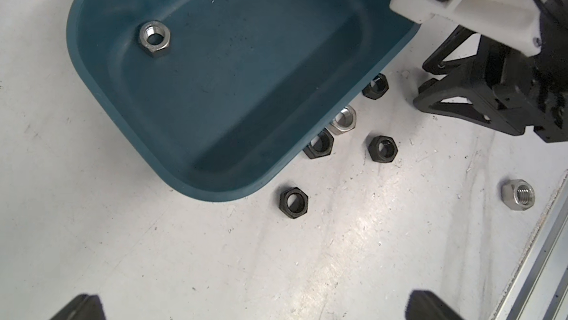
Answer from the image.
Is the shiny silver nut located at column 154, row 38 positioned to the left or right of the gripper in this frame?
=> left
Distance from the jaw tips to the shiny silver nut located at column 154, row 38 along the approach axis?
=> 202 mm
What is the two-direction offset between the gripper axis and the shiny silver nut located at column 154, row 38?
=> left: 70 mm; up: 24 mm
